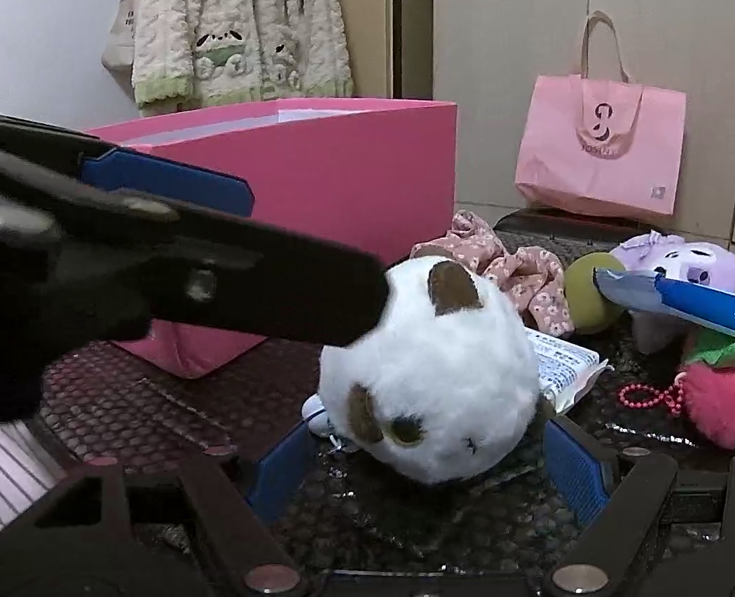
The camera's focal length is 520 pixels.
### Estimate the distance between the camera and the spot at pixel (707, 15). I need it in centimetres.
Depth: 77.1 centimeters.

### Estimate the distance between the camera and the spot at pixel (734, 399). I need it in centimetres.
15.7 centimeters from the camera.

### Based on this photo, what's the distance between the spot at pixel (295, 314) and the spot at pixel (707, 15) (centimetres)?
Looks like 112.3 centimeters.

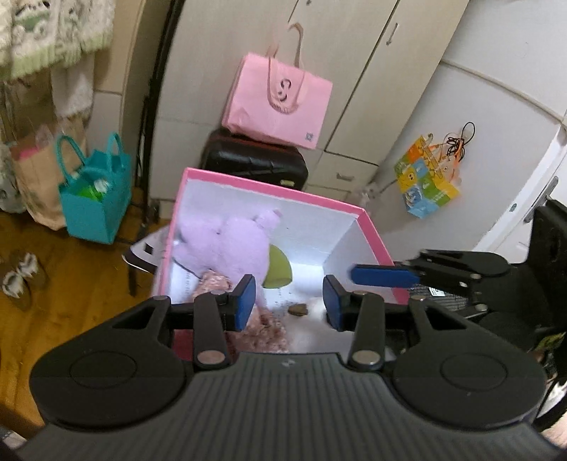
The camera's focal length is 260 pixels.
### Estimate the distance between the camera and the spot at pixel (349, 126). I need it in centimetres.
Depth: 104.9 centimeters.

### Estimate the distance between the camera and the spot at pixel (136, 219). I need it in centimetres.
106.0 centimeters from the camera.

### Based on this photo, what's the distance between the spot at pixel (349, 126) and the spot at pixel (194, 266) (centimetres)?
Looks like 97.5 centimeters.

